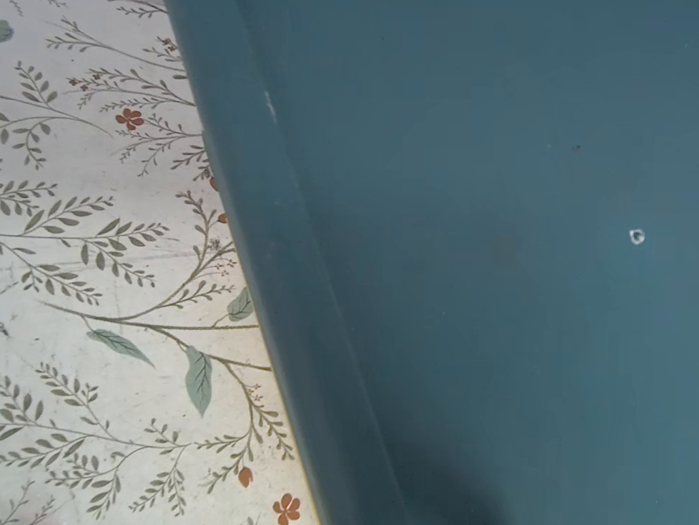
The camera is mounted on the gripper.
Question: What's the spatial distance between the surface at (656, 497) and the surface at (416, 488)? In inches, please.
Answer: 2.3 inches

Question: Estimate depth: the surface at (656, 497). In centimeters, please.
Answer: 9.4 centimeters

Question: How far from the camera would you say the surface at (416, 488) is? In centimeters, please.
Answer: 8.9 centimeters

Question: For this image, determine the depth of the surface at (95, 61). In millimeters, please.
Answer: 361 millimeters

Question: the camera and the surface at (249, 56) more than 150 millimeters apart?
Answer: No

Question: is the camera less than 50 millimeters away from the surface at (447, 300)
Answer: No

